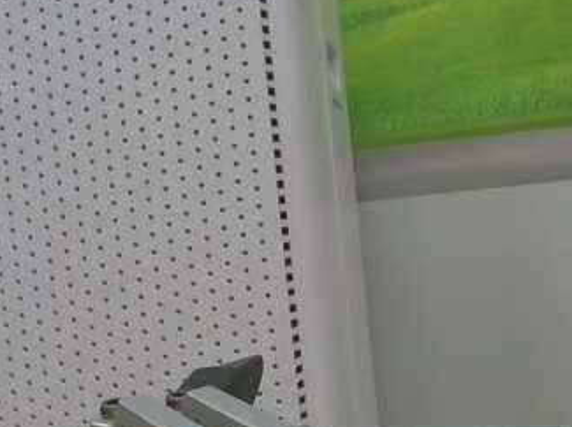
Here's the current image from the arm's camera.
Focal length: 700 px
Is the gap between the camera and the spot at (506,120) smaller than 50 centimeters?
no
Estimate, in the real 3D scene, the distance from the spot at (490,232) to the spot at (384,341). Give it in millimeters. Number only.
245
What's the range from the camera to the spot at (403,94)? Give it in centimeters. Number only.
108.7
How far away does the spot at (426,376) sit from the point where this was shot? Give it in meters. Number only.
1.103
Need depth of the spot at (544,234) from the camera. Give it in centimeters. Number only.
104.5
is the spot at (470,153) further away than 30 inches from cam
yes
